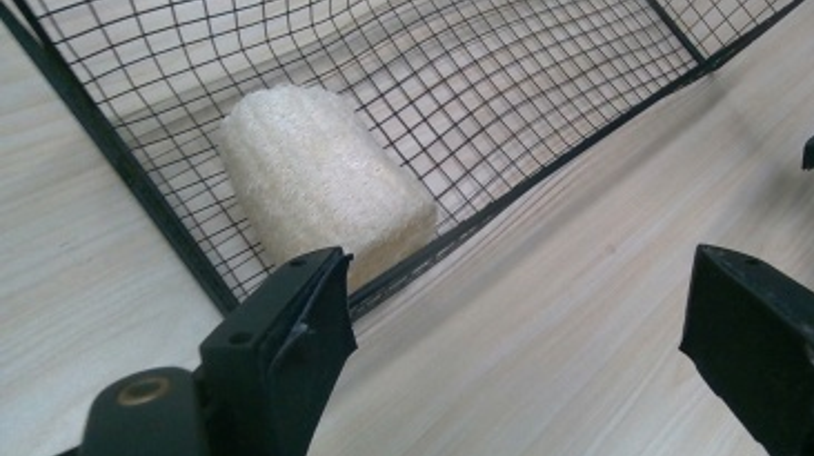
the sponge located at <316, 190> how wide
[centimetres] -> Maybe 5.8 centimetres.
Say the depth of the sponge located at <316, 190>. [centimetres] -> That's 16.9 centimetres.
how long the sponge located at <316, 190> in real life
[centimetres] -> It's about 8.4 centimetres long.
